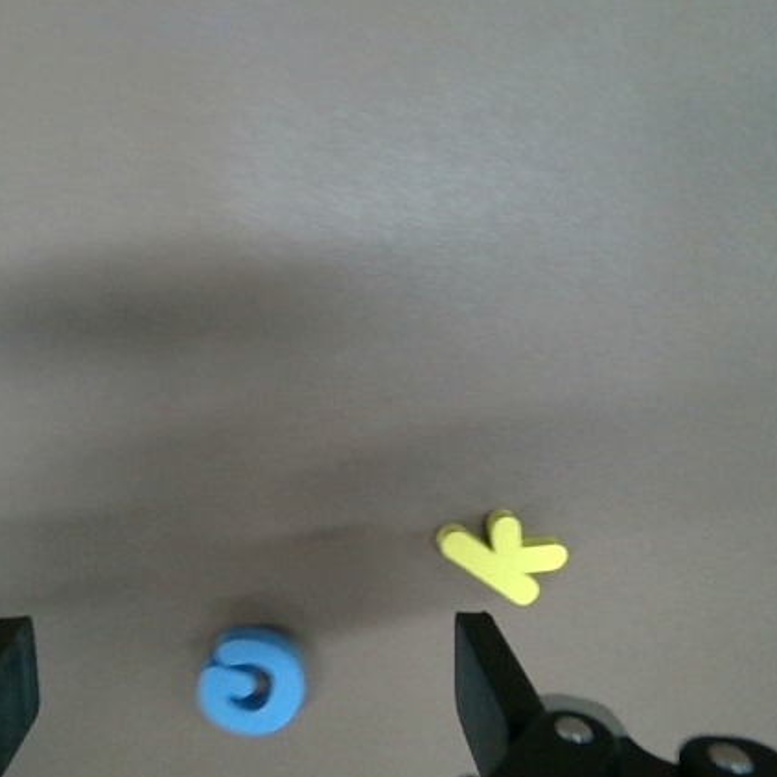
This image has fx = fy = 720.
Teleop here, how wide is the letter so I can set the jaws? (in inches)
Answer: 1.3in
